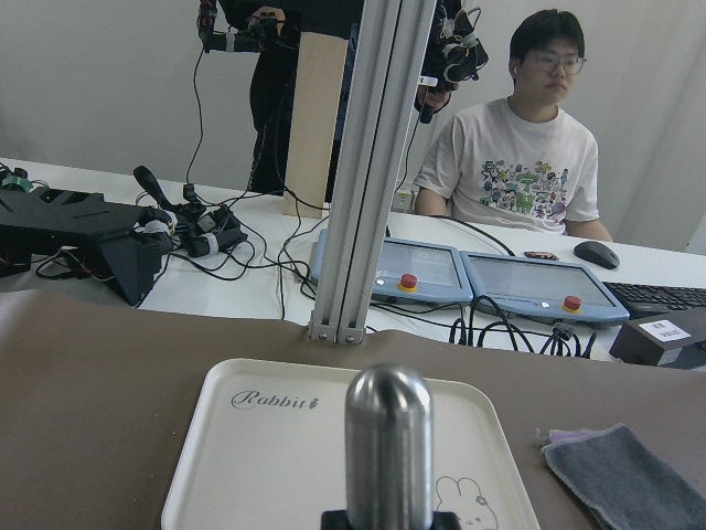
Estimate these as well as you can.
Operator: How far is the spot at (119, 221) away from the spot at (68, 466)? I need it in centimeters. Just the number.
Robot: 43.6
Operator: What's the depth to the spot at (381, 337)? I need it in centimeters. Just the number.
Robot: 64.8
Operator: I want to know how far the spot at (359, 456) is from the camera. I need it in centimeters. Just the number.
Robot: 12.1
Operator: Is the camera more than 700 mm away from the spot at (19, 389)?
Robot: nope
